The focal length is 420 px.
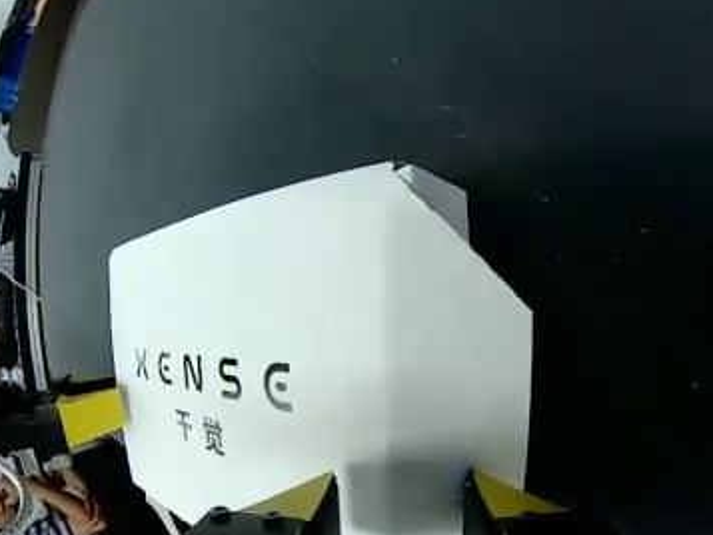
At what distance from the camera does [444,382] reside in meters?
0.106

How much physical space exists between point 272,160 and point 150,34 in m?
0.251

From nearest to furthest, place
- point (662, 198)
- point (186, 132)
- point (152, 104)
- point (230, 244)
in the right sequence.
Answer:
1. point (662, 198)
2. point (230, 244)
3. point (186, 132)
4. point (152, 104)

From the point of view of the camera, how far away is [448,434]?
106 mm

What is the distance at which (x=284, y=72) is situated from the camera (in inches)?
7.44

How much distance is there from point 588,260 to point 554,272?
0.011m

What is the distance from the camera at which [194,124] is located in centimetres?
23.7

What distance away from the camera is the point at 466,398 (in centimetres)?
10.6

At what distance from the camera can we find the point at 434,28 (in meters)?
0.142

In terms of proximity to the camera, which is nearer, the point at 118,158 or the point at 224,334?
the point at 224,334

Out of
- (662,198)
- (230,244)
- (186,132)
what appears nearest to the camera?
(662,198)

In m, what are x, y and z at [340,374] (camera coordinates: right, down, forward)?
(-0.005, 0.030, 0.116)

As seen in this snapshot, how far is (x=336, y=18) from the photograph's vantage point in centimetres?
17.1

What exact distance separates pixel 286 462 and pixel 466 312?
78mm

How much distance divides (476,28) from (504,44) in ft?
0.044

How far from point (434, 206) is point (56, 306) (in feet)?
1.844

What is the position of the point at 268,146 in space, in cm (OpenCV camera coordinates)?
(-4.2, -5.8, 19.2)

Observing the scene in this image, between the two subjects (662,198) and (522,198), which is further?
(522,198)

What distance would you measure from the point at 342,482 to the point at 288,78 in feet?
0.570

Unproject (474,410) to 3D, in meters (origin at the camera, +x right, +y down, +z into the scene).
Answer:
(0.032, 0.038, 0.106)

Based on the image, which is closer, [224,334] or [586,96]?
[586,96]

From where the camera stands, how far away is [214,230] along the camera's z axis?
0.504ft

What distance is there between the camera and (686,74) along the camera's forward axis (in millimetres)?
89
